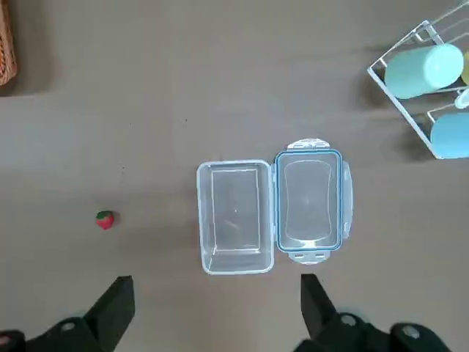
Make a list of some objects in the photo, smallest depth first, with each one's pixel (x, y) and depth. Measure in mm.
- light blue cup: [412, 73], 406 mm
- light blue cup: [449, 136], 442 mm
- white wire rack: [421, 113], 542 mm
- red strawberry: [105, 219], 543 mm
- clear plastic container: [302, 202], 560 mm

